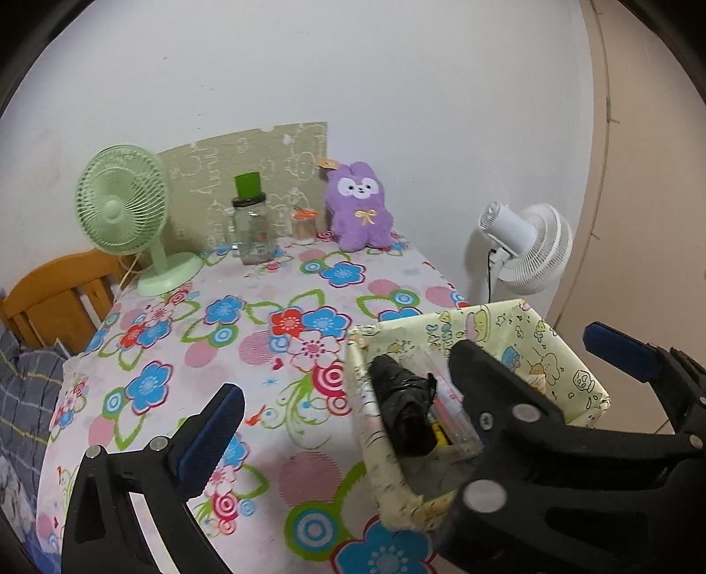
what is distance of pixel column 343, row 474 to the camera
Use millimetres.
I'd estimate 212 millimeters.
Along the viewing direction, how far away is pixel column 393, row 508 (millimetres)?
Depth: 114 millimeters.
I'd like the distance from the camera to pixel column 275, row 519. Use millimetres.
Close to 173 millimeters.
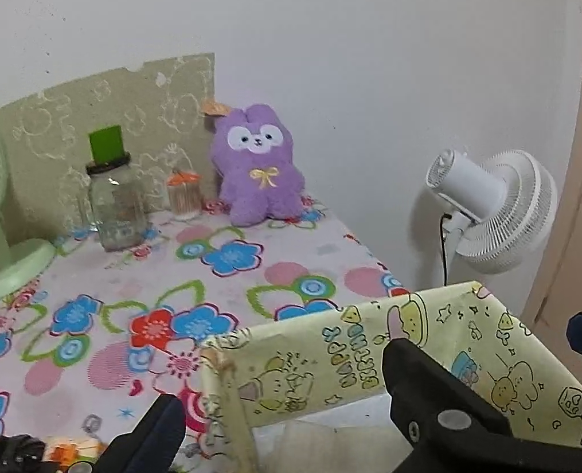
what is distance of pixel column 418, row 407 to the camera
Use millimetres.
I'd estimate 69 millimeters.
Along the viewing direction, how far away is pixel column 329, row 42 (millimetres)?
Depth: 606 millimeters.
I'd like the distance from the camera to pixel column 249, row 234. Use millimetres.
Close to 524 millimeters.
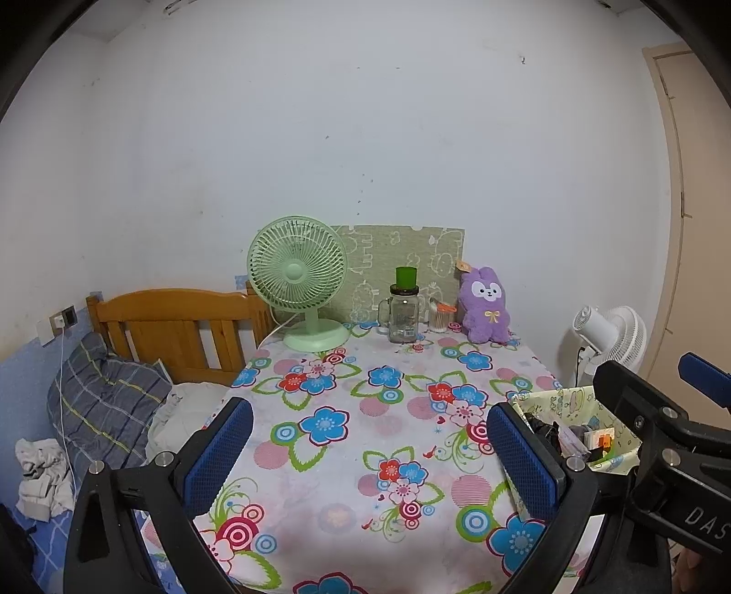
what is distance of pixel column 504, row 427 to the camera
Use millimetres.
I'd estimate 90 millimeters.
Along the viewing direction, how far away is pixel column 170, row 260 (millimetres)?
Depth: 762 millimeters.
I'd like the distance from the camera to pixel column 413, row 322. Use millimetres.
Close to 696 millimeters.
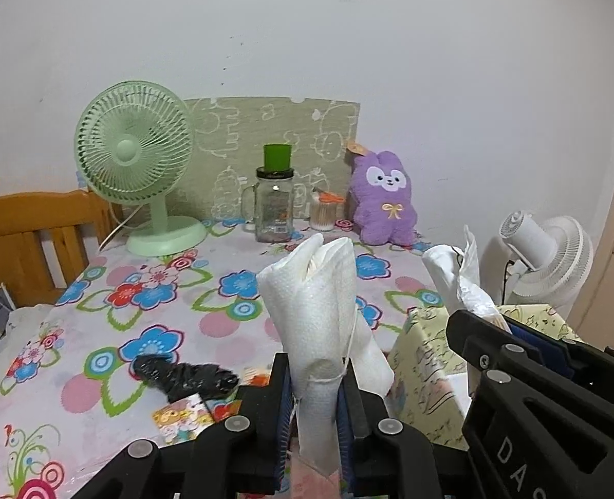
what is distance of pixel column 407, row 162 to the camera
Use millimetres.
I'd estimate 723 millimeters.
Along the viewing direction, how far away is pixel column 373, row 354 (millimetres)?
Depth: 143 millimeters.
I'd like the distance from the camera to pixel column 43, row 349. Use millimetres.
Close to 300 millimeters.
